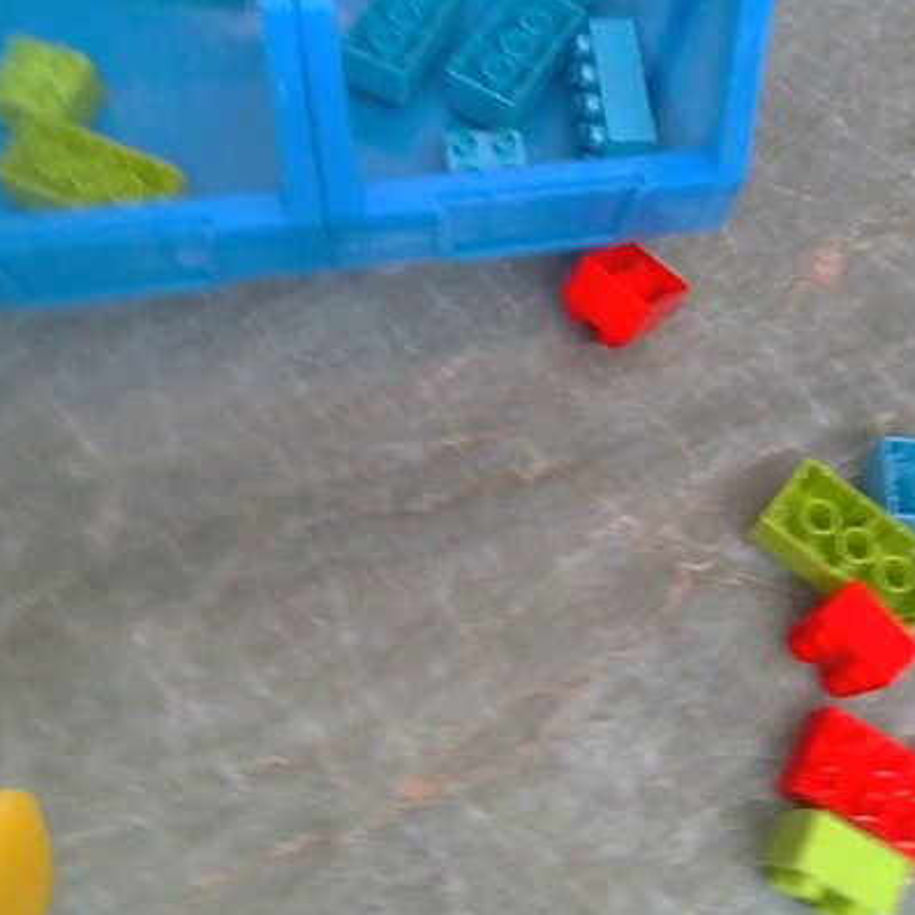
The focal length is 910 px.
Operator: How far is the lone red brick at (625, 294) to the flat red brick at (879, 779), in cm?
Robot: 18.7 cm
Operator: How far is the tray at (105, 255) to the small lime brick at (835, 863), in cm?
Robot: 30.6 cm
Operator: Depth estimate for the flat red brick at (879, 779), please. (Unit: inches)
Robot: 11.6 in
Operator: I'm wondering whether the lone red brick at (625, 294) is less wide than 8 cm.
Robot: Yep
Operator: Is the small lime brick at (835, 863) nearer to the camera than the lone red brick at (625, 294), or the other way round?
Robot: The small lime brick
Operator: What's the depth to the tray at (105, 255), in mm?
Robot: 308 mm
